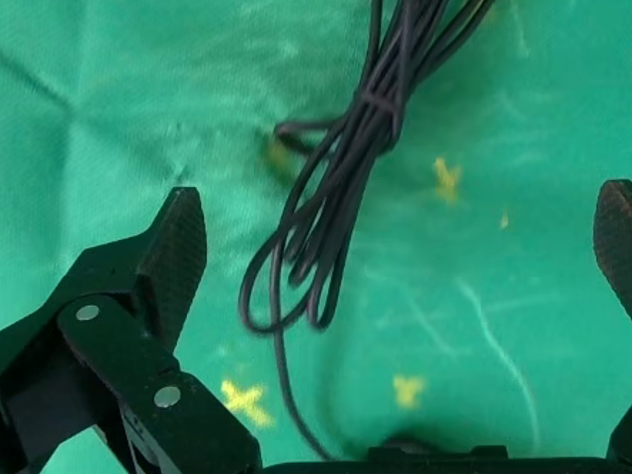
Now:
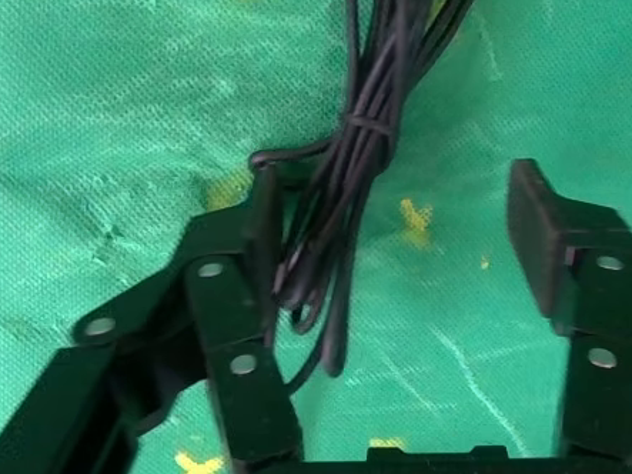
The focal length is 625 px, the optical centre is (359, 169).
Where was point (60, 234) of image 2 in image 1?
[138, 174]
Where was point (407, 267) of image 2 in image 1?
[437, 220]
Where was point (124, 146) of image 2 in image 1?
[199, 98]
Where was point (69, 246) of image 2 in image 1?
[145, 185]
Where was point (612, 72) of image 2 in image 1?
[625, 54]
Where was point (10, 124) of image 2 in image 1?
[101, 73]
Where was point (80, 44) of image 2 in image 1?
[167, 6]
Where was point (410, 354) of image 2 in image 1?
[434, 300]
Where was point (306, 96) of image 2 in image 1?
[358, 62]
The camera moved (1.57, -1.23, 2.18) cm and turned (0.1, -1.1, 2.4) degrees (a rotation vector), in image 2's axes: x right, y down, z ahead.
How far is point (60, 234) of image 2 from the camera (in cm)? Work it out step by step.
Match in image 1: (138, 174)
Lens distortion: small
With the camera's turn undone = (138, 174) rotated by (-0.1, 1.1, -2.4) degrees = (152, 184)
Shift in x = 152 - 60 = 92 px
Pixels from centre = 152 - 359 = -207 px
Depth = (focal length * move right - pixels from centre * move ahead) / shift = (625 * 1.57 - (-207) * 2.18) / 92 = (981.25 - (-451.26)) / 92 = 1432.51 / 92 = 15.6 cm
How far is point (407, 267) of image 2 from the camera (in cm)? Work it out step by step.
Match in image 1: (437, 220)
Lens distortion: small
With the camera's turn undone = (437, 220) rotated by (-0.1, 1.1, -2.4) degrees = (451, 218)
Shift in y = 218 - 267 = -49 px
Pixels from centre = 218 - 169 = 49 px
Depth = (focal length * move down - pixels from centre * move ahead) / shift = (625 * (-1.23) - 49 * 2.18) / (-49) = (-768.75 - 106.82) / (-49) = -875.57 / (-49) = 17.9 cm
